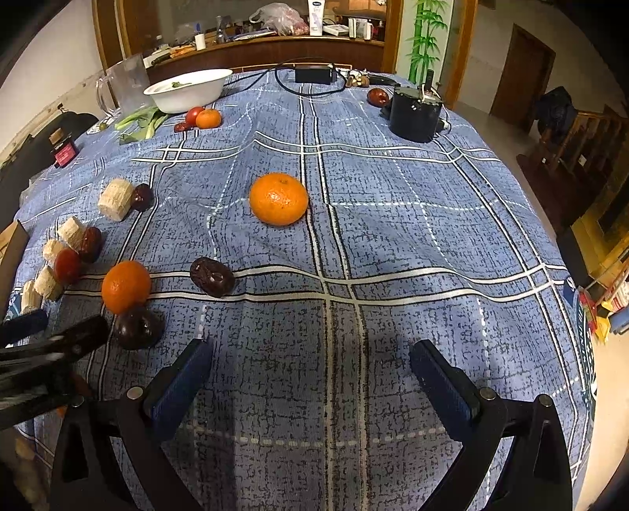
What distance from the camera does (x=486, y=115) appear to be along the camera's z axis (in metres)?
2.434

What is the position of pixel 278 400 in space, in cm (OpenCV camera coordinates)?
(-1.5, 5.9, 9.8)

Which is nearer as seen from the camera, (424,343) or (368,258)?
(424,343)

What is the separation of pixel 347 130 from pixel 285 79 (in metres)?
0.278

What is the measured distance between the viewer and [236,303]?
4.89 inches

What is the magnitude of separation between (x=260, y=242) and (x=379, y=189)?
0.335 ft

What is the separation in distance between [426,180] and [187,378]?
22.0cm

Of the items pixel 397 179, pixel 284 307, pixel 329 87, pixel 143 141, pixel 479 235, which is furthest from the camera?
pixel 329 87

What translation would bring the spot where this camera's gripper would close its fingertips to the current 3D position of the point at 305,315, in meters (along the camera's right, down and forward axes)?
(-0.004, -0.015, -0.015)

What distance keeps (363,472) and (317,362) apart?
59mm

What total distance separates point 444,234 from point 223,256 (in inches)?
5.88

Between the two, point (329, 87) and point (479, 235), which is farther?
point (329, 87)

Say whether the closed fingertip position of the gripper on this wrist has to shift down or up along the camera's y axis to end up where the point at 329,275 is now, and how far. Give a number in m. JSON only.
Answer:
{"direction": "up", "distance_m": 0.034}

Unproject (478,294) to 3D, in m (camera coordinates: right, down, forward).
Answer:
(0.092, 0.013, 0.109)

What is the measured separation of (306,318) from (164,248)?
11.2 centimetres

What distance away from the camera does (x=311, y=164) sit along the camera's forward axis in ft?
0.637

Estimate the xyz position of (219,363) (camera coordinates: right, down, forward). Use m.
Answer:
(-0.045, 0.045, 0.107)

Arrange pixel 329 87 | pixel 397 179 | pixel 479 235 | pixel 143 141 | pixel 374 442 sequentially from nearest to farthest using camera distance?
pixel 374 442
pixel 479 235
pixel 397 179
pixel 143 141
pixel 329 87

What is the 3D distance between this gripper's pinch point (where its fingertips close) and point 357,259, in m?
0.051

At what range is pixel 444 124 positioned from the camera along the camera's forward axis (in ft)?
0.733

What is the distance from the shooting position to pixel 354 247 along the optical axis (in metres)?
0.137

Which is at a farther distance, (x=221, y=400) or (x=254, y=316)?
(x=254, y=316)

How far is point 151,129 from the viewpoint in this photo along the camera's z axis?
0.834 feet

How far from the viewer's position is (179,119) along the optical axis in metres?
0.276

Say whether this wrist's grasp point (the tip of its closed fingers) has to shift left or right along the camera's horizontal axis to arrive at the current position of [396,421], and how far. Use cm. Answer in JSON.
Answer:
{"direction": "right", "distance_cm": 3.9}

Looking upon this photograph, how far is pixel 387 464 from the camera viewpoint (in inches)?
3.15

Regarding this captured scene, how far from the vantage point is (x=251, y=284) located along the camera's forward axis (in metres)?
0.127
